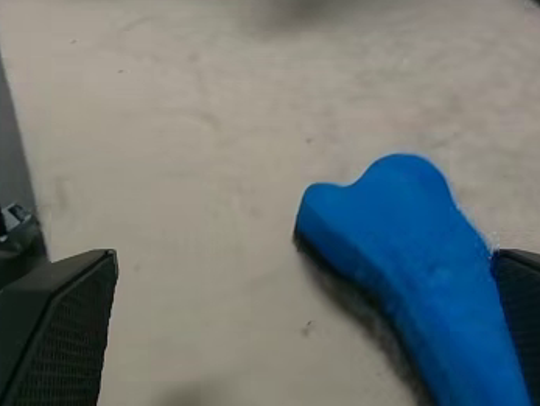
Q: Who's farther from the camera here, pixel (128,28) or pixel (470,350)?
A: pixel (128,28)
Q: Where along the depth axis is the eraser at (428,308), counting from the camera? Measure in millimetres. A rough figure will do. Just the number.
A: 131
Q: In this image, is pixel (21,355) over 49 mm away from the camera?
A: Yes
Q: Is pixel (35,378) less than 32 mm away from where the picture was taken?
A: No
